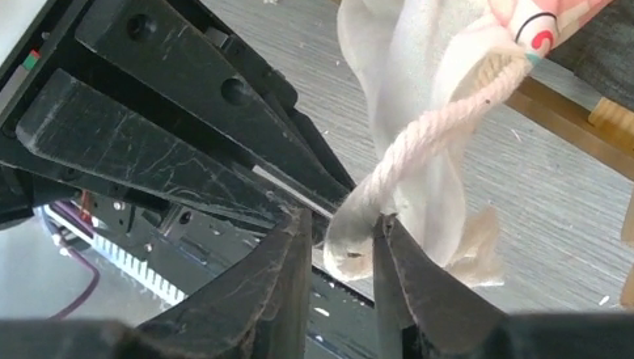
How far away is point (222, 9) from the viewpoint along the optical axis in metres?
0.478

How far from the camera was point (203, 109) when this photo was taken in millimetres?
167

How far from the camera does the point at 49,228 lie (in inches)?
26.71

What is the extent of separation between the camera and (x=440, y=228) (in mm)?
177

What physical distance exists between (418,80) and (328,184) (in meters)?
0.075

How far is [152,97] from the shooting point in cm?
16.5

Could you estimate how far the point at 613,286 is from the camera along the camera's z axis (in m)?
0.364

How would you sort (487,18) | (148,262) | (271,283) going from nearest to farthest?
(271,283) < (487,18) < (148,262)

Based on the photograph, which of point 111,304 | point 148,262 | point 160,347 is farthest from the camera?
point 111,304

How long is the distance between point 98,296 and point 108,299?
0.070 feet

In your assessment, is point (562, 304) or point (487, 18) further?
point (562, 304)

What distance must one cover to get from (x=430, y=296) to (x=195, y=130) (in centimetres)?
10.6

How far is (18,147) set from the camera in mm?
158

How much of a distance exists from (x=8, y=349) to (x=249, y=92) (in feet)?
0.462

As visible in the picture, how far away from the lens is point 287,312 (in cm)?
9.1

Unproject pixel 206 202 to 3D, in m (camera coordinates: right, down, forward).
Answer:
(-0.033, 0.007, 0.173)

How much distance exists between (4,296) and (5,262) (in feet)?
0.184

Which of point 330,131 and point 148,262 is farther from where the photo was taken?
point 148,262

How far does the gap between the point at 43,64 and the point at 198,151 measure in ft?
0.152

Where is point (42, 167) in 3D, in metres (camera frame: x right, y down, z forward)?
(-0.078, -0.004, 0.165)

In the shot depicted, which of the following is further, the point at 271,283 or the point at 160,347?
the point at 271,283

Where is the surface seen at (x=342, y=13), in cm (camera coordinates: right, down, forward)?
(1.4, -8.7, 29.4)

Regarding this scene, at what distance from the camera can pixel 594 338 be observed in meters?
0.033
